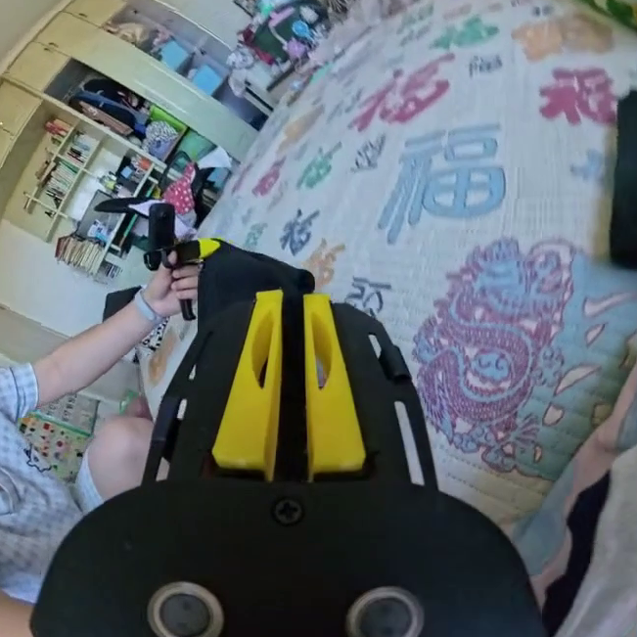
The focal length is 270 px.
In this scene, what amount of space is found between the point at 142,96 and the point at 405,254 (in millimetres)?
2195

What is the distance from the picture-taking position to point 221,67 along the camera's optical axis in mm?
1504

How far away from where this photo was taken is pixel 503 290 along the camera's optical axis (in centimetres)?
14.4

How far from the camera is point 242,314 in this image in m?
0.100

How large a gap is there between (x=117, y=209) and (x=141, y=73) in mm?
1282

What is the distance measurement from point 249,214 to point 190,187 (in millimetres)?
689

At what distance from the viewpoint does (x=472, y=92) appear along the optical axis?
0.200m

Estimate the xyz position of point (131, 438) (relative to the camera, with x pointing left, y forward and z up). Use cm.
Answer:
(25.8, 31.1, -17.5)

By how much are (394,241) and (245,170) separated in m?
0.707

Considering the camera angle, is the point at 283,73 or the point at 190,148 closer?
the point at 283,73

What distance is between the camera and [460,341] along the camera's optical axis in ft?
0.504

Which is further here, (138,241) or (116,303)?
(138,241)

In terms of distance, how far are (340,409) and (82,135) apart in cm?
262.8

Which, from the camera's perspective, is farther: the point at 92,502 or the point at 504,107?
the point at 92,502

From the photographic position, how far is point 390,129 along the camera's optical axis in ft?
0.893

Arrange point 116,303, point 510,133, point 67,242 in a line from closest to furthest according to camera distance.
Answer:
point 510,133 < point 116,303 < point 67,242

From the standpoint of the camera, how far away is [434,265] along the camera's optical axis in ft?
0.600

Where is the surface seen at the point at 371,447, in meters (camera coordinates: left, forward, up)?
(-0.013, 0.064, -0.032)

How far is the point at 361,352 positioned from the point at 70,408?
1.911 meters

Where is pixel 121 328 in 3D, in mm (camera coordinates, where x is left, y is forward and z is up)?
(327, 386, -21)

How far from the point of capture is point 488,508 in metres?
0.109

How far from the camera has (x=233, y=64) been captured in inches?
42.89

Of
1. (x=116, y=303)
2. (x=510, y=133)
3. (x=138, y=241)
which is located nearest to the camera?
(x=510, y=133)
